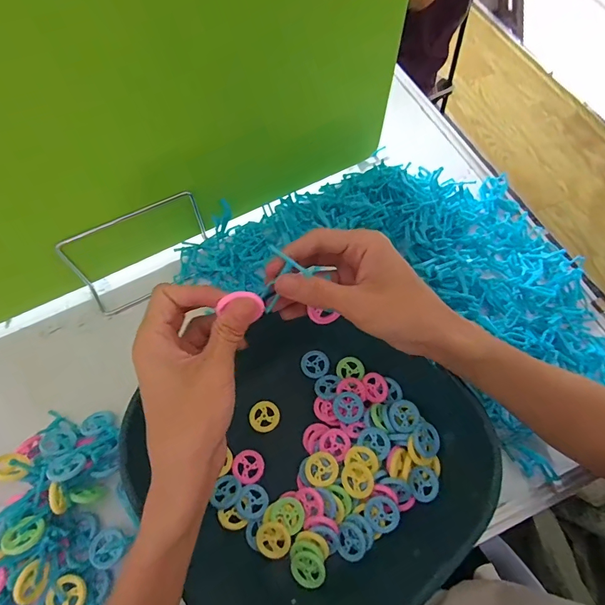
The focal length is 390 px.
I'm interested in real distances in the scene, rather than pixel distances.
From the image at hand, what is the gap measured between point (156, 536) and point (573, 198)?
136.4 cm

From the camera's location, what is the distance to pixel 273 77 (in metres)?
0.464

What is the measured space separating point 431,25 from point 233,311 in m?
0.921

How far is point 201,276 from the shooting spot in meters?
0.461

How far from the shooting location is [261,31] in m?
0.439

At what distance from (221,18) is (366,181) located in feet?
0.796

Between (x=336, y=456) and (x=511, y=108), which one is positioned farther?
(x=511, y=108)

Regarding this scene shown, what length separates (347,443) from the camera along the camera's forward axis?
36.6 cm

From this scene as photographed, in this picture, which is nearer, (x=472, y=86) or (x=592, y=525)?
(x=592, y=525)

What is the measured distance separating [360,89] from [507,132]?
1.102m

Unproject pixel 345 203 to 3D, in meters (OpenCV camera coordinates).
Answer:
(0.054, -0.123, 0.487)

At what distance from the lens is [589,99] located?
6.769 ft

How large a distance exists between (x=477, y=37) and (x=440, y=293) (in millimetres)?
1451

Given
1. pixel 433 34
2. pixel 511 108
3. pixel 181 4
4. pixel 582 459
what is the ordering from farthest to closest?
pixel 511 108 → pixel 433 34 → pixel 181 4 → pixel 582 459

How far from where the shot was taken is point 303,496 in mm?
348

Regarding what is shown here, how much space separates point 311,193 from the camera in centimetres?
52.4

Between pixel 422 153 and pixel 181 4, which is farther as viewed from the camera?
pixel 422 153

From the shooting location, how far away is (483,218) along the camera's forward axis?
1.650 feet

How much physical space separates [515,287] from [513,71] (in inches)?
52.71

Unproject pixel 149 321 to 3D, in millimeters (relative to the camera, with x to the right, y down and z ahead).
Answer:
(-92, 11, 235)

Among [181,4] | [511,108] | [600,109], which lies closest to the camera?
[181,4]

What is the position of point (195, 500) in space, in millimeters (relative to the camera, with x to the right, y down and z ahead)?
(-59, 109, 216)

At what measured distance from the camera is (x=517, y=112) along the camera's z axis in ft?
4.362
